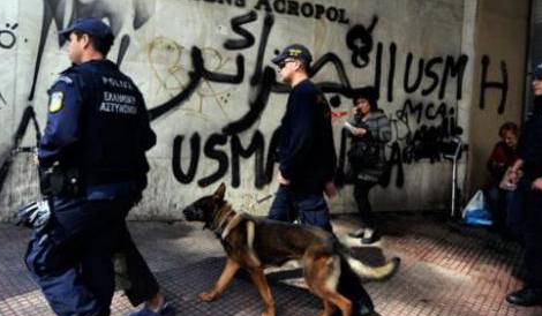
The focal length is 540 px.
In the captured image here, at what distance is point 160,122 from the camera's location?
6.06 meters

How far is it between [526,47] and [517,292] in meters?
5.55

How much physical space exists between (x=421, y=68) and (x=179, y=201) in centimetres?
401

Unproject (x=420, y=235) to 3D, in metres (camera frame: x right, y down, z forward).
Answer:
(1.82, 0.95, 6.52)

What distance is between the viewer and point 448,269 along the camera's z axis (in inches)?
206

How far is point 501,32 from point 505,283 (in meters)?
4.82

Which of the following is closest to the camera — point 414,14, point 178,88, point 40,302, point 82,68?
point 82,68

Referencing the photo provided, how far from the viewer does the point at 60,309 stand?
2858 mm

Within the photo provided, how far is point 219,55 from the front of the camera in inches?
248

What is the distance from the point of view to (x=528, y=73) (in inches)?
341

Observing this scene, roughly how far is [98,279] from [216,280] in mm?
1528

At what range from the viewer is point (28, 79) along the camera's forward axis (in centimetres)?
556

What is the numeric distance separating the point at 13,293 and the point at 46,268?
129 cm

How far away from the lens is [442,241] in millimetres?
6326

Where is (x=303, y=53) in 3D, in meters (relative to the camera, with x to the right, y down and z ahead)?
(0.24, -0.76, 3.94)

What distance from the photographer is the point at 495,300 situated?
444cm

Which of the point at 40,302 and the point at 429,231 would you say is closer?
the point at 40,302

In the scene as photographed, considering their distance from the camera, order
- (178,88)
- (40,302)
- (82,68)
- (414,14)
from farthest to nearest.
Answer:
(414,14) > (178,88) > (40,302) > (82,68)

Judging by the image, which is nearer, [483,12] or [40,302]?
[40,302]

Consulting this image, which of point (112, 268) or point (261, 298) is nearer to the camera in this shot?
point (112, 268)

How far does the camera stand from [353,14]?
7150 mm

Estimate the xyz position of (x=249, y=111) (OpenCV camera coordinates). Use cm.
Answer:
(-26, -56, 654)

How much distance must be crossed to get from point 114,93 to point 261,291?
1642 mm
